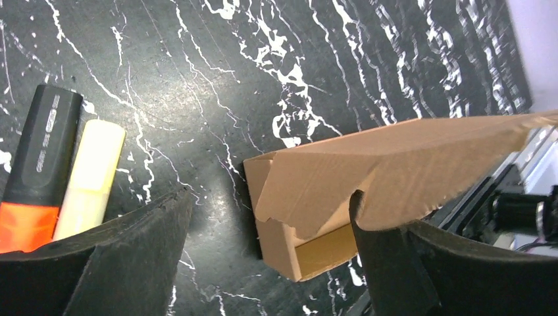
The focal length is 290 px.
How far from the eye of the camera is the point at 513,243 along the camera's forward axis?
476mm

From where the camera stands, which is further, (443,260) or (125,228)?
(125,228)

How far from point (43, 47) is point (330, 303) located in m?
0.318

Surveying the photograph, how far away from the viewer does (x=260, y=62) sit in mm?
256

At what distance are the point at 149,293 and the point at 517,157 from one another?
62.7 centimetres

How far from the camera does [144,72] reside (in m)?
0.209

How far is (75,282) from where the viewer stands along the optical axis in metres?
0.062

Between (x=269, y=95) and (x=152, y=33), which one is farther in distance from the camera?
(x=269, y=95)

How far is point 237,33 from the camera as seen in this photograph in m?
0.246

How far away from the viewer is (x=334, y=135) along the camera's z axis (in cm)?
29.4

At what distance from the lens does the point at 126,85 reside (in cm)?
20.3

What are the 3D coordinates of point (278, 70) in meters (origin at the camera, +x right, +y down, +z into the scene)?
(0.004, -0.084, 0.265)

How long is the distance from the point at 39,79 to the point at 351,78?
0.271 metres

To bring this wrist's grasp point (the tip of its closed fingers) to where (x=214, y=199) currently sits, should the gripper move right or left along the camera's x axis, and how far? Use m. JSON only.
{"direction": "left", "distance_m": 0.046}

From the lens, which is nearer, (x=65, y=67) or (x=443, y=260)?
(x=443, y=260)

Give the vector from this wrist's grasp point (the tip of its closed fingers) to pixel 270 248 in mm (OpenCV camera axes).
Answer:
(0, 52, 77)

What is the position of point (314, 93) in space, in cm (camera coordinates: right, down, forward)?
(4.1, -6.8, 28.5)

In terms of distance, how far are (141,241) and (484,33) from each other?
582 mm

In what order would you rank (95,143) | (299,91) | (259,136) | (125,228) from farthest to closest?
(299,91)
(259,136)
(95,143)
(125,228)

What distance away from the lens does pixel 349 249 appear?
0.245m

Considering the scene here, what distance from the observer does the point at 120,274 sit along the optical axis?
8.0cm

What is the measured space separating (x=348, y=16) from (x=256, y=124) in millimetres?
171

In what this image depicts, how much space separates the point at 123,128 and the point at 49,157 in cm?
4.8

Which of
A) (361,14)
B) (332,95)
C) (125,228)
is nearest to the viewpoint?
(125,228)

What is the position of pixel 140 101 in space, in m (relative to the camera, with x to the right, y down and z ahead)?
(-0.098, -0.044, 0.207)

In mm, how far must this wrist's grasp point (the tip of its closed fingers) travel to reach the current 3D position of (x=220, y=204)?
96

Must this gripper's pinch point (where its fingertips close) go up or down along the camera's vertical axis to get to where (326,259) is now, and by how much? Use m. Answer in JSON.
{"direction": "down", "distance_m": 0.062}
